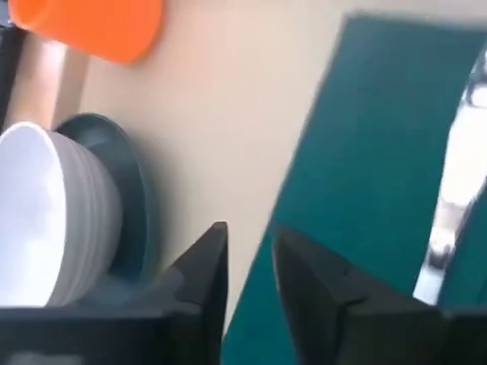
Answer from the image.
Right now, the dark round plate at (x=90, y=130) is 9.6 inches from the gripper tips.
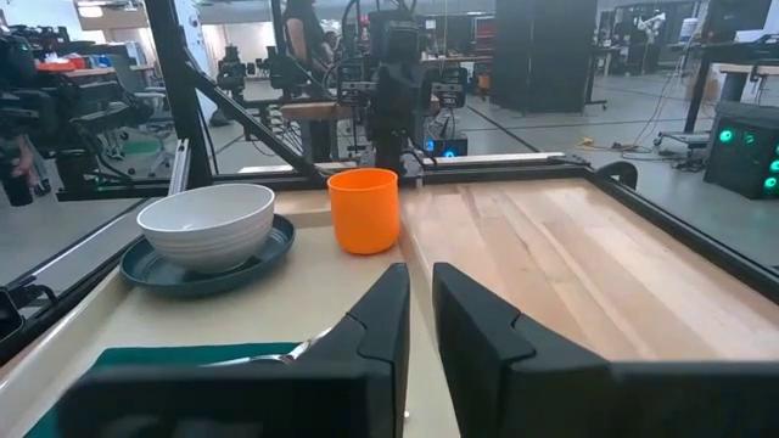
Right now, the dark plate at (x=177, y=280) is 16.7 inches from the gripper tips.
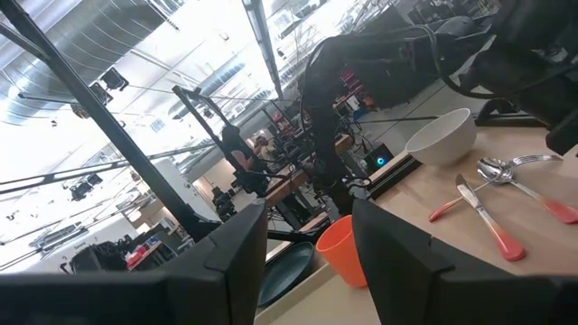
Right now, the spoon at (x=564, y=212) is 15.0 inches from the gripper tips.
